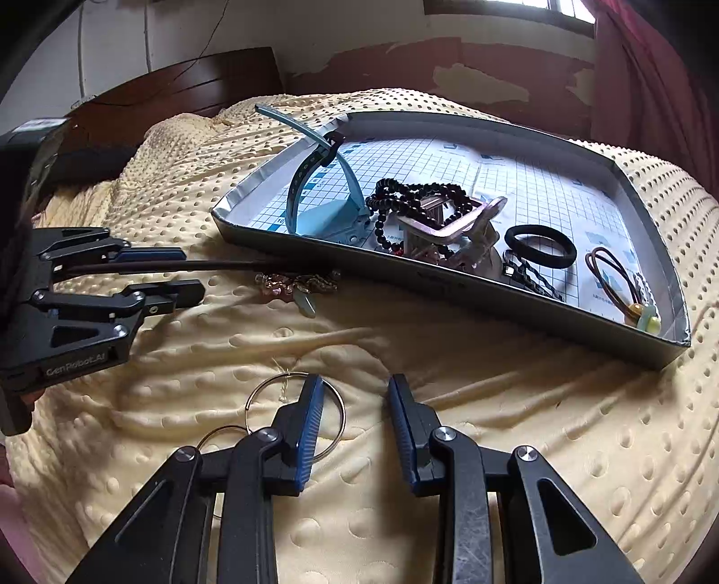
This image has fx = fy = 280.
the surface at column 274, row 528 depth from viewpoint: 0.077 m
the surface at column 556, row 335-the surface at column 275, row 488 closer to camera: the surface at column 275, row 488
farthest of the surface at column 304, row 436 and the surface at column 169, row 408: the surface at column 169, row 408
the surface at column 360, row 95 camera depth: 0.478 m
